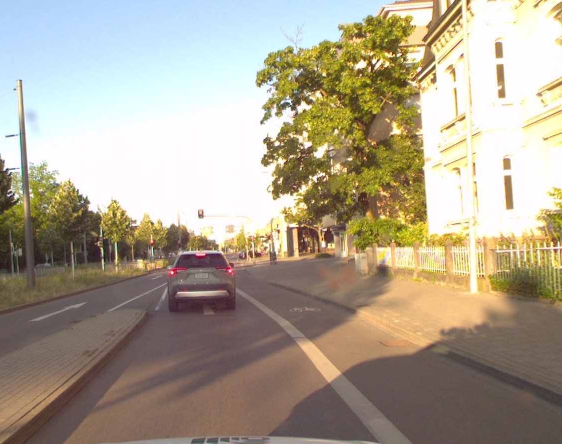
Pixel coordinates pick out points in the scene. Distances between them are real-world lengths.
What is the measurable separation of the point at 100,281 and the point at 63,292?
809 cm

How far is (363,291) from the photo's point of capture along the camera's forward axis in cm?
1541

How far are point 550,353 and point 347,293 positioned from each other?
905 centimetres

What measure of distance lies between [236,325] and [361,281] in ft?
30.9

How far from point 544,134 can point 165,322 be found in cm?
1316

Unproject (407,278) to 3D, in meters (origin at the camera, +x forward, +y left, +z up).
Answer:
(18.27, -4.46, -2.08)

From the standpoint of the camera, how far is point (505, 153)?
1743 cm

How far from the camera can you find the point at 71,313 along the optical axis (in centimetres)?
1327

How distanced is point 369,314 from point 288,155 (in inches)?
709

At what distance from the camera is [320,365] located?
6.53 m

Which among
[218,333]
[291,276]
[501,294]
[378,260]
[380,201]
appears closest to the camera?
[218,333]

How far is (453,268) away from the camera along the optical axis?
48.1 ft

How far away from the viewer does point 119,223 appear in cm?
3716

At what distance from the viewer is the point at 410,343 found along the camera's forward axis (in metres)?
8.12

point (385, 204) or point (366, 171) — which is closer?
point (366, 171)

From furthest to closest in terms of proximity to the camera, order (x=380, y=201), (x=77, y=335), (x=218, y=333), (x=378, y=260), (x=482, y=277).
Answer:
(x=380, y=201) → (x=378, y=260) → (x=482, y=277) → (x=218, y=333) → (x=77, y=335)

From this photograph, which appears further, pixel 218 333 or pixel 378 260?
pixel 378 260

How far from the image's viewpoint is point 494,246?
41.0ft

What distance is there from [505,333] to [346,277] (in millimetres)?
14301

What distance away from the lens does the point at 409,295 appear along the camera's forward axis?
13226 millimetres

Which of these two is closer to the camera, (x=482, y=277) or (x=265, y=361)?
(x=265, y=361)

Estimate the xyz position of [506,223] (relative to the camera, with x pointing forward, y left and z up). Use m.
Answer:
(17.29, -7.38, -0.09)

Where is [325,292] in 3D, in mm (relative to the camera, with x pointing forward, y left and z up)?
(15898, -1334, -2294)
